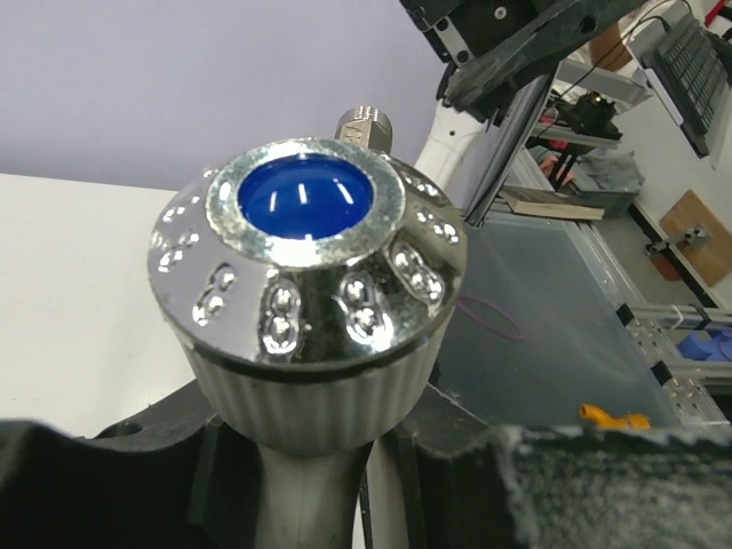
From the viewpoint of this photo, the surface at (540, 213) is 41 inches away.
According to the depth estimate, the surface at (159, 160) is 33 inches from the camera.
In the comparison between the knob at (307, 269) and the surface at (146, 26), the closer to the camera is the knob at (307, 269).
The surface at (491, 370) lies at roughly 28 inches from the camera.
